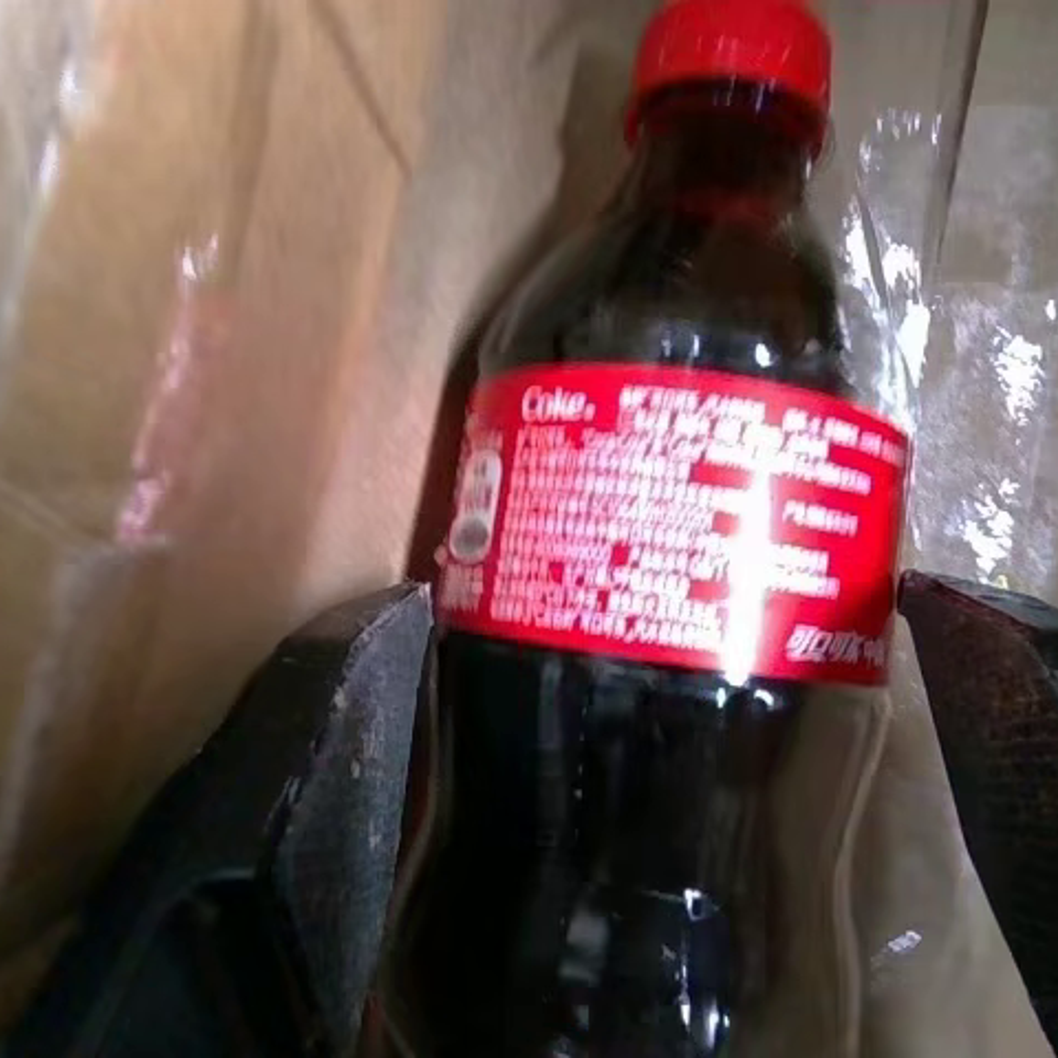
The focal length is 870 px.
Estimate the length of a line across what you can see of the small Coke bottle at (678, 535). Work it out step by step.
Real span ≈ 5.1 cm
Opposite edges: (455, 514), (895, 557)
Apparent span = √((895 - 455)² + (557 - 514)²) = 442 px
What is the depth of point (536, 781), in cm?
9.1
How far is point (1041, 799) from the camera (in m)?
0.072
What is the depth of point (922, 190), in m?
0.142
